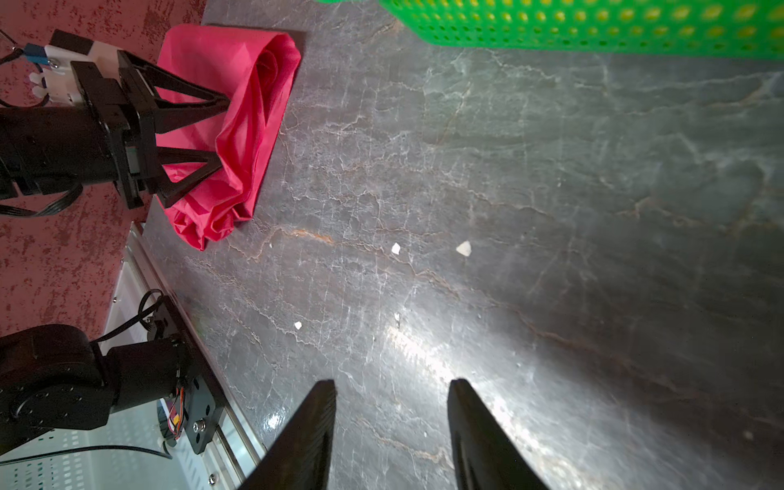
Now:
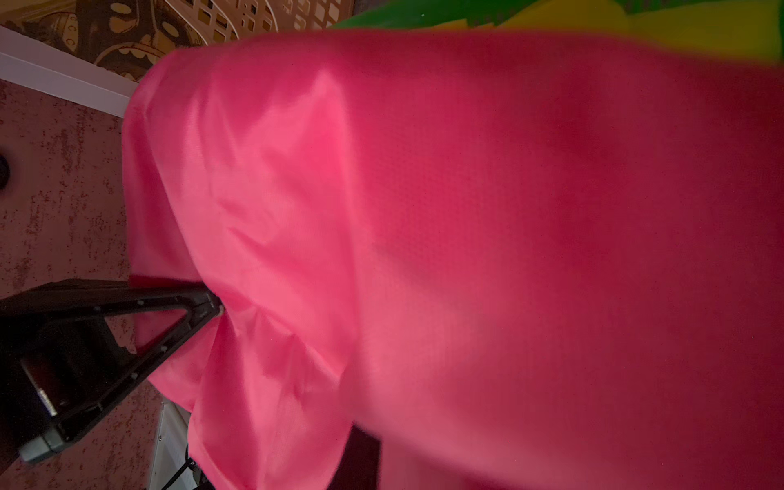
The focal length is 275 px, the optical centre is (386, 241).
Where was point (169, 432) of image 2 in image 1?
[128, 294]
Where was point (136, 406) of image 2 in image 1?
[88, 254]
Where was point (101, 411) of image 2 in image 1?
moved
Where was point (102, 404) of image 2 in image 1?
moved
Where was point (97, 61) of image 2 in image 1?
out of view
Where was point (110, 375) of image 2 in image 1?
moved
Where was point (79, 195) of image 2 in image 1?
out of view
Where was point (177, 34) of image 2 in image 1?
out of view
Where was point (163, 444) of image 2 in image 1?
[117, 306]
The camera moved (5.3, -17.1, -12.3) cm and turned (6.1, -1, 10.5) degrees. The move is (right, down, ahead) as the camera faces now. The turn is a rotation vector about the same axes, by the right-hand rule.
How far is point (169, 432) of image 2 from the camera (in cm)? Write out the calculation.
In image 1: (128, 294)
Lens distortion: small, but non-square pixels can throw off triangulation
Estimated depth ≈ 61.0 cm
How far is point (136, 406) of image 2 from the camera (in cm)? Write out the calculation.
In image 1: (88, 254)
Lens distortion: small, but non-square pixels can throw off triangulation
Estimated depth ≈ 60.7 cm
